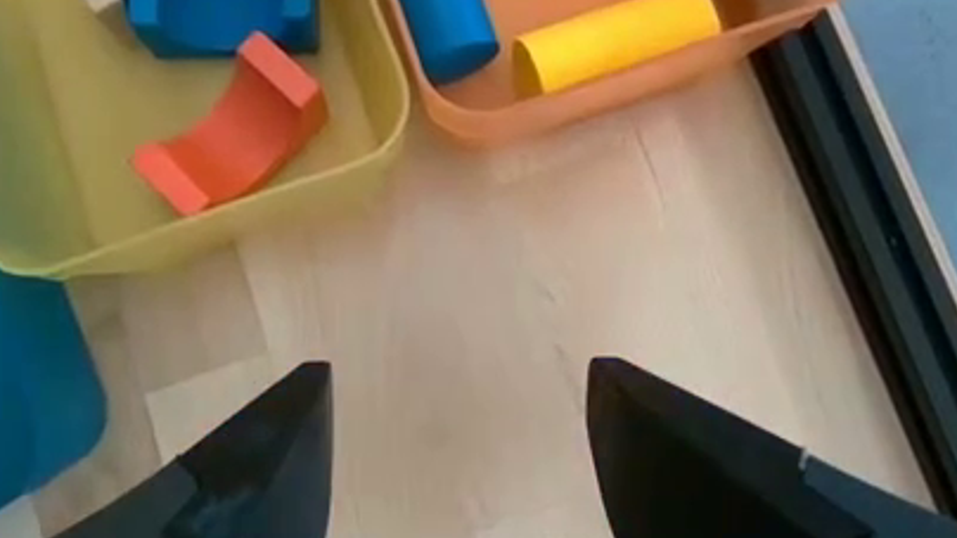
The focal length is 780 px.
[INFO] tool tip to the yellow tray seen at x=50, y=148: 220 millimeters
